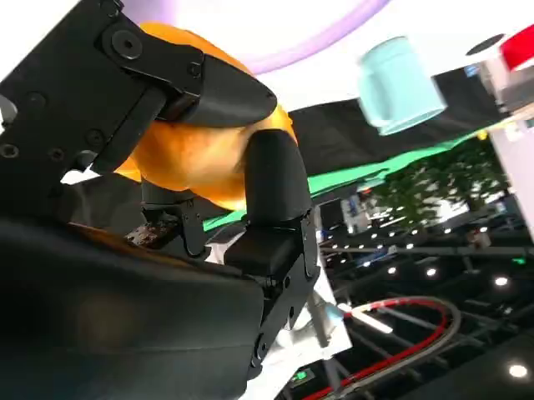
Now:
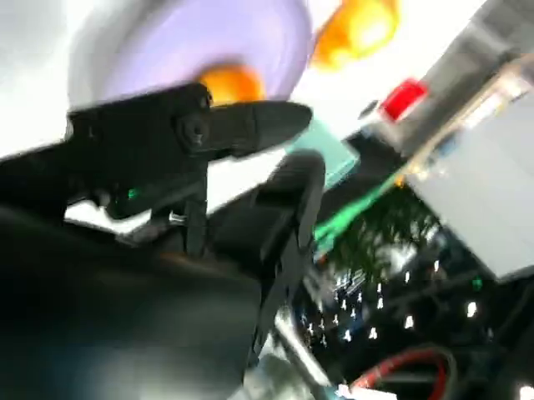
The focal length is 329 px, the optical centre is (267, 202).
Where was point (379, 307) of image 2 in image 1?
[407, 248]
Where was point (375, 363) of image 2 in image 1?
[383, 299]
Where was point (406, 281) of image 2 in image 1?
[445, 234]
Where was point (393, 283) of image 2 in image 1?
[430, 233]
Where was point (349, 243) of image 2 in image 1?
[400, 183]
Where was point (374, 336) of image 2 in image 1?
[392, 272]
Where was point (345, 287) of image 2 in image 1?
[381, 219]
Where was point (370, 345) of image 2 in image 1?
[385, 280]
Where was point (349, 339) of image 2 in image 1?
[367, 267]
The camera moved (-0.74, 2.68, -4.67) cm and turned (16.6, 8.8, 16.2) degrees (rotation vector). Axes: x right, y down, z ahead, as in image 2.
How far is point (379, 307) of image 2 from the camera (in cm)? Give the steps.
Match in image 1: (407, 248)
Lens distortion: small
Without the rotation = (407, 248) rotated by (-16.6, -8.8, -16.2) degrees = (379, 309)
Shift in y = 309 - 307 = 2 px, too small to triangulate
Estimated depth ≈ 488.3 cm
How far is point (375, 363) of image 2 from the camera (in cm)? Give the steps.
Match in image 1: (383, 299)
Lens distortion: small
Without the rotation = (383, 299) rotated by (-16.6, -8.8, -16.2) degrees = (377, 372)
Shift in y = 372 - 363 = 9 px, too small to triangulate
Estimated depth ≈ 491.4 cm
